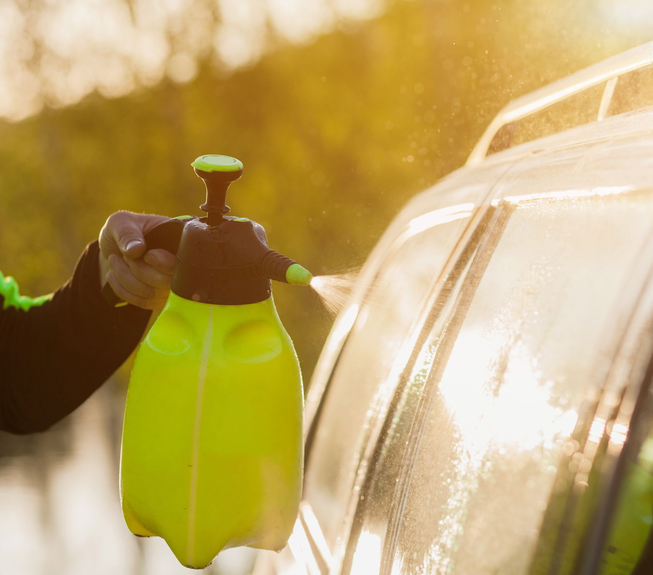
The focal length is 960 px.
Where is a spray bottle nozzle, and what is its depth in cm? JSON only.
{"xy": [284, 269], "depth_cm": 72.6}
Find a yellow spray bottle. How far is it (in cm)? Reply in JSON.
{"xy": [215, 389], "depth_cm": 72.9}
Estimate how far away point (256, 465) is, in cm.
74.3
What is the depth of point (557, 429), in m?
0.61
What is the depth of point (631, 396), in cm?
57.8
